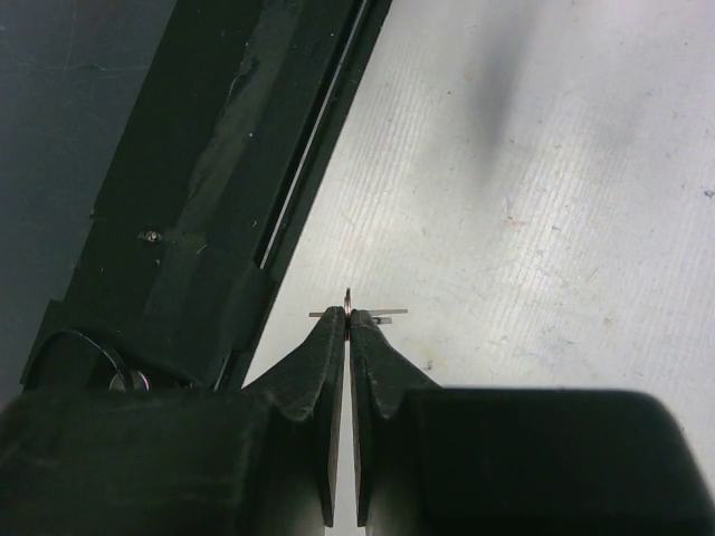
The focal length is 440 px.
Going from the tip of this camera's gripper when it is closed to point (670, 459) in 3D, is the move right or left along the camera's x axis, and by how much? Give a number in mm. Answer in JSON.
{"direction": "right", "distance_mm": 25}

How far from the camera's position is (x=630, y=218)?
0.841 feet

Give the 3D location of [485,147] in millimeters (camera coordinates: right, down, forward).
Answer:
(82, -75, 277)

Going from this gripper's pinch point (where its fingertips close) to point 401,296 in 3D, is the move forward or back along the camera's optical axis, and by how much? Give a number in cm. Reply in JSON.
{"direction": "forward", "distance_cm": 12.6}

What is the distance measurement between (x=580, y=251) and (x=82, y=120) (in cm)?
36.5

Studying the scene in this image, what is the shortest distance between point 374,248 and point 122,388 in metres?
0.190

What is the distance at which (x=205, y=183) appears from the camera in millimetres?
308

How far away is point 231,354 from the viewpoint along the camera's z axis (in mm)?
295

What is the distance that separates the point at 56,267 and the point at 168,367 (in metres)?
0.119

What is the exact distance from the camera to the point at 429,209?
10.97 inches

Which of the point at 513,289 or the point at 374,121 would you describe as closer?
the point at 513,289

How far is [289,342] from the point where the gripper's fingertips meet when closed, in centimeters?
14.5

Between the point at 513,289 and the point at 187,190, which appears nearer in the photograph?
the point at 513,289

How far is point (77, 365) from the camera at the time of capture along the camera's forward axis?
30.4 centimetres

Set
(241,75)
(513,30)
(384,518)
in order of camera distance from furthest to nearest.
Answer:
(241,75)
(513,30)
(384,518)

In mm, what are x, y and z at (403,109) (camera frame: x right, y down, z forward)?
(32, -103, 290)

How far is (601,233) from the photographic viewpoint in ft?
0.847

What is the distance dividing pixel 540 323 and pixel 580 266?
41mm

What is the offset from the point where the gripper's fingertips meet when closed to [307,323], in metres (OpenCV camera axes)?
(-0.028, 0.018, 0.135)

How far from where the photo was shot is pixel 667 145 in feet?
0.844

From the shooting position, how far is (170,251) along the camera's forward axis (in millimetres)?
307

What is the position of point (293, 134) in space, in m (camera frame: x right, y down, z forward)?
(-0.043, -0.091, 0.303)

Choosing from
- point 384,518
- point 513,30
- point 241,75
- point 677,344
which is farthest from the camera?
point 241,75

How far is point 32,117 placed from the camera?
34.2 centimetres

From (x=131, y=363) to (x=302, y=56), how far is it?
0.241 metres

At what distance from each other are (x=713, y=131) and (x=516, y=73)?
4.63 inches

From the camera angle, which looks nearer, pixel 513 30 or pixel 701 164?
pixel 701 164
